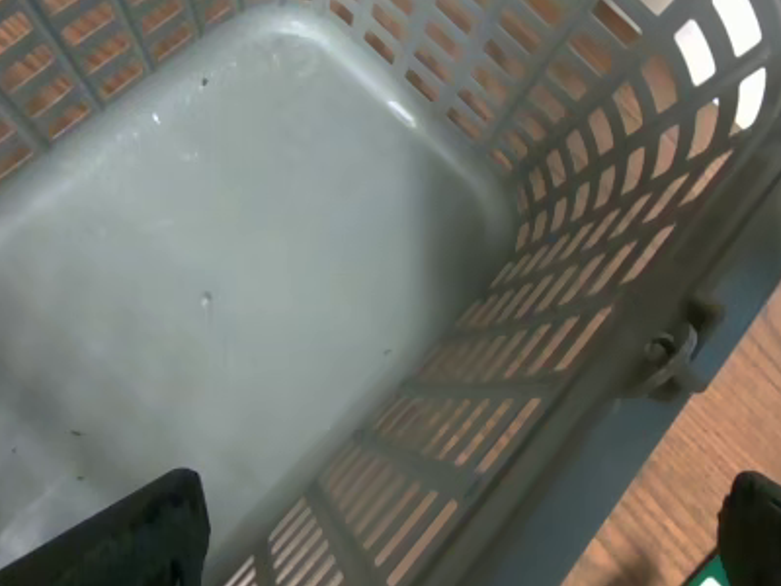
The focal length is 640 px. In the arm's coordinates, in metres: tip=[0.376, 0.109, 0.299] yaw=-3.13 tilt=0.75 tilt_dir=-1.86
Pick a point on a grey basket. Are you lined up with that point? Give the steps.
Grey basket: at (221, 282)
Going straight down, the gripper lands at: (325, 462)
Offset right in the picture ≈ -0.065 m
Offset up in the picture ≈ 0.100 m
Picture right, in the arm's axes = (cos(yaw), sin(yaw)) = (cos(-3.13), sin(-3.13)) = (-1.000, -0.012)
Picture up, in the arm's axes = (-sin(yaw), cos(yaw)) = (0.012, -1.000)
Move = offset right · picture right + offset up · picture up = -0.065 · (-1.000, -0.012) + 0.100 · (0.012, -1.000) = (0.066, -0.099) m
Goal = tip + move = (0.376, 0.109) + (0.066, -0.099) = (0.442, 0.010) m
Distance to move = √(0.066² + (-0.099)²) = 0.119 m
Lined up (within 0.02 m)? 0.119 ≥ 0.02, so no
